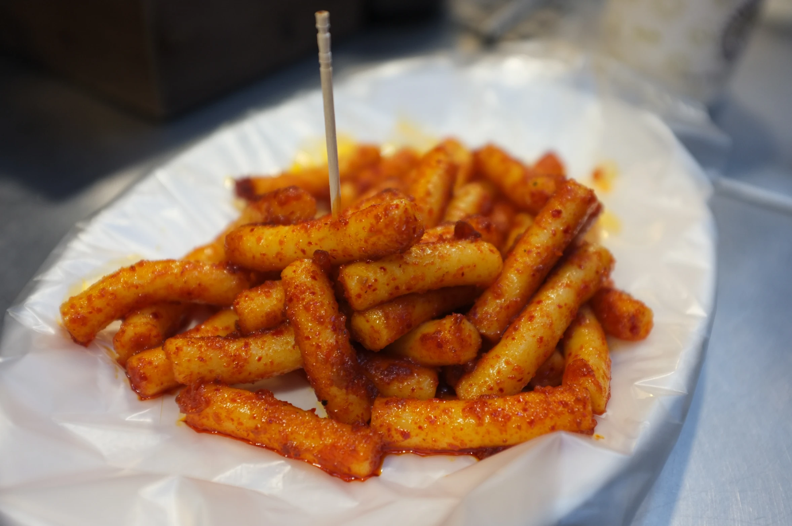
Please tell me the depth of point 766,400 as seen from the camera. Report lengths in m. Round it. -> ~0.26 m
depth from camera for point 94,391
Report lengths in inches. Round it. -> ~9 in
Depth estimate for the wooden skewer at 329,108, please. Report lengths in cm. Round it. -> ~21 cm
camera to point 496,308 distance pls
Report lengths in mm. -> ~228 mm
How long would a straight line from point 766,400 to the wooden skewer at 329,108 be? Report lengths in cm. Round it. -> ~16 cm
